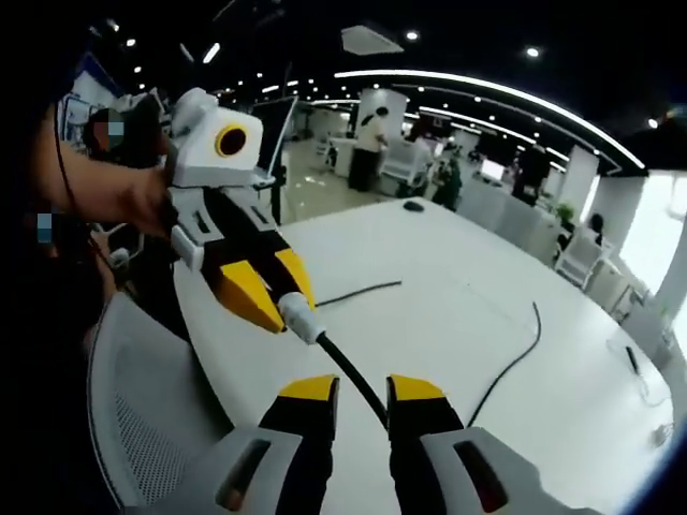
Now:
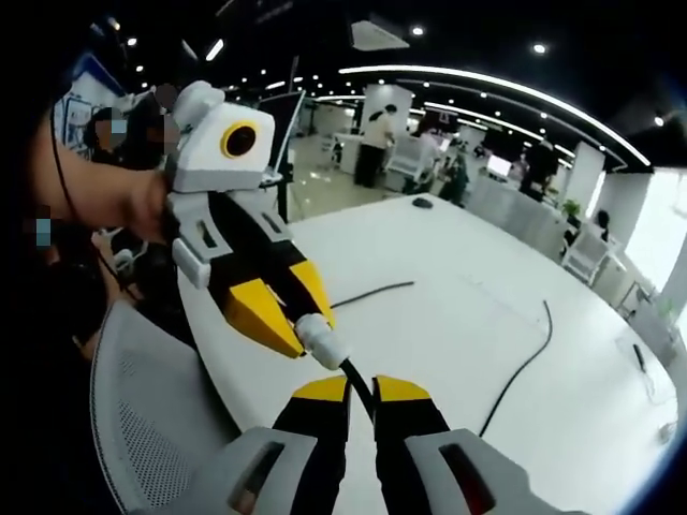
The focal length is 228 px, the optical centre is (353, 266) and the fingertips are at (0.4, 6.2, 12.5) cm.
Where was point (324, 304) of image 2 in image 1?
[305, 287]
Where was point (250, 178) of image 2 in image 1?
[241, 176]
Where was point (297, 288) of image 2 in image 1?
[281, 271]
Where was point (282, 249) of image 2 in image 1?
[269, 237]
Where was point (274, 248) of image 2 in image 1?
[261, 236]
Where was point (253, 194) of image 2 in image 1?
[244, 190]
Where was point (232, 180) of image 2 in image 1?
[224, 177]
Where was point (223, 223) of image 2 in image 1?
[216, 214]
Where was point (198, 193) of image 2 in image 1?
[194, 188]
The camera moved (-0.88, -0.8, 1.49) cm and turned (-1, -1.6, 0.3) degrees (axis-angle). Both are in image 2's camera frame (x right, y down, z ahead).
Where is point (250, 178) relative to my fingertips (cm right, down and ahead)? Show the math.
In image 1: (241, 176)
Lens distortion: too large to triangulate
Depth ≈ 16.0 cm
Right of the camera ≈ -8.3 cm
Down from the camera ≈ -7.1 cm
Offset = (right, down, depth) - fingertips = (-8.3, -7.1, 16.0) - (0.4, 6.2, 12.5) = (-8.7, -13.3, 3.5) cm
Between the fingers? no
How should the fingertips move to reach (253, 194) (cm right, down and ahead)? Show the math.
In image 1: (244, 190)
Lens distortion: too large to triangulate
Depth ≈ 17.1 cm
Right of the camera ≈ -8.3 cm
Down from the camera ≈ -6.0 cm
Offset = (right, down, depth) - fingertips = (-8.3, -6.0, 17.1) - (0.4, 6.2, 12.5) = (-8.7, -12.2, 4.6) cm
Between the fingers? no
